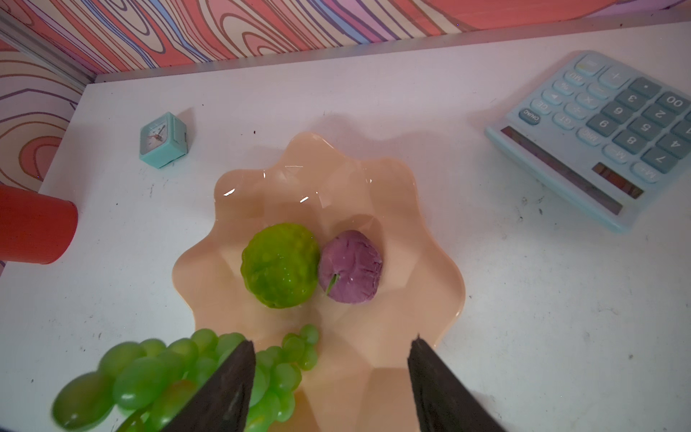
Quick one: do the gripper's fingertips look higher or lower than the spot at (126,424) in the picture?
higher

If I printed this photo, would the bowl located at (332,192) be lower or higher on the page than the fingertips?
higher

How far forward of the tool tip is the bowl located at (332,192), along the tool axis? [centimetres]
17.1 cm

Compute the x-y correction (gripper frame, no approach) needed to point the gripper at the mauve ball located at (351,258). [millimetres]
17 mm to the right, 32 mm down

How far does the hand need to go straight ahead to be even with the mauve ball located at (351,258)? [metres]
0.100 m

